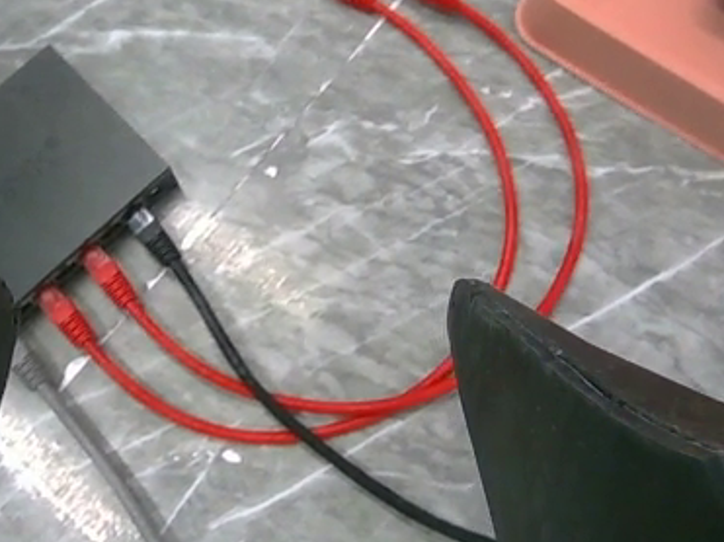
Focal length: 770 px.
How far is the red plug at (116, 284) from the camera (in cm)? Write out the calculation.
Real size ≈ 3.5 cm
Endpoints: (87, 251), (135, 305)
Size in pixels = √((135 − 87)² + (305 − 251)²) = 72 px
Depth = focal length × real size / size in pixels = 770 × 3.5 / 72 = 37.4 cm
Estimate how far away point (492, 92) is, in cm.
40.4
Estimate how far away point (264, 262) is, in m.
0.385
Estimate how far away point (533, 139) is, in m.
0.394
